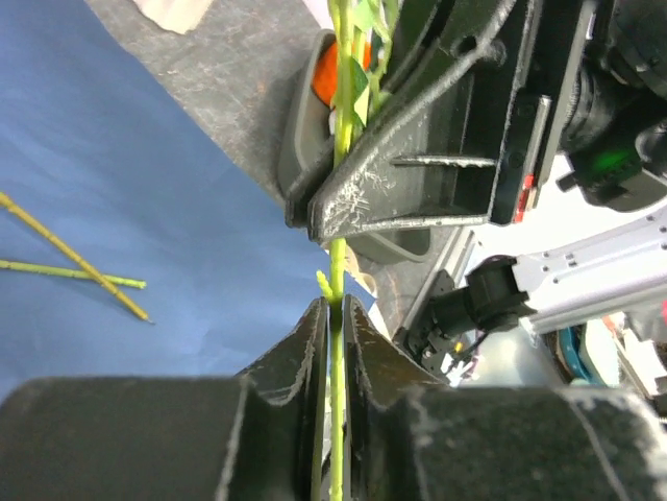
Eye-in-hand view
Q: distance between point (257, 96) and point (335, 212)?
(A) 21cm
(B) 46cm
(B)

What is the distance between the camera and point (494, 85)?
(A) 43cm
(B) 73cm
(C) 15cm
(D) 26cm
(C)

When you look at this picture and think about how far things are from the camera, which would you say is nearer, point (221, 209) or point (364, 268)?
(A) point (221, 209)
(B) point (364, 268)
(A)

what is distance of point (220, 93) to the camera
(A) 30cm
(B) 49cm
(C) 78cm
(B)

